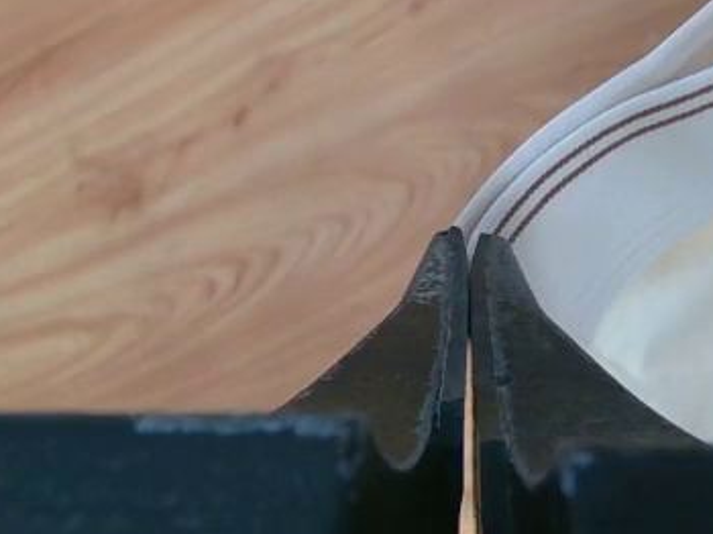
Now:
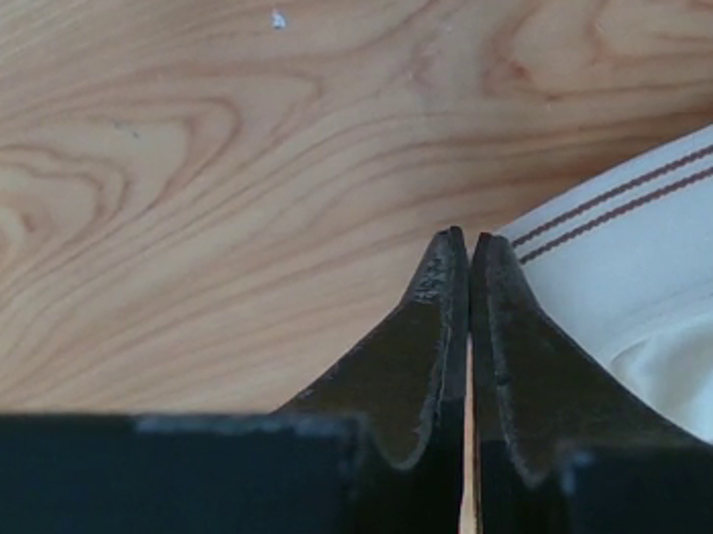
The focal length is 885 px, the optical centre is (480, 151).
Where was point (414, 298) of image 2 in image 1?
on the gripper
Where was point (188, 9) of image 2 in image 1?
[607, 35]
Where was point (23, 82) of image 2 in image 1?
[516, 74]
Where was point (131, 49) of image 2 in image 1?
[576, 55]
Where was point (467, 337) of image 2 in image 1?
on the gripper
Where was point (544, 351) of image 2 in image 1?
on the gripper
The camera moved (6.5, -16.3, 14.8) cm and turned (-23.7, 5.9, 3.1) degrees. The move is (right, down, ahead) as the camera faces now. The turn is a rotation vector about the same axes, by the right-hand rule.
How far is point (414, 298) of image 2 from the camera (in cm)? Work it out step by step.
Same point in image 1: it moves with the camera, so can't triangulate
Depth ≈ 11.2 cm
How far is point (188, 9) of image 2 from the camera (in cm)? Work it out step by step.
Same point in image 1: (607, 35)
Lens distortion: small
With the camera's turn undone = (607, 35) rotated by (23.7, -5.9, -3.1) degrees = (508, -387)
Parallax in y = -387 − 9 = -396 px
Pixels from centre = -387 − 151 = -538 px
Depth = (focal length × move down − pixels from centre × move ahead) / parallax = (885 × (-16.3) − (-538) × 14.8) / (-396) = (-14425.5 − (-7962.4)) / (-396) = -6463.1 / (-396) = 16.3 cm
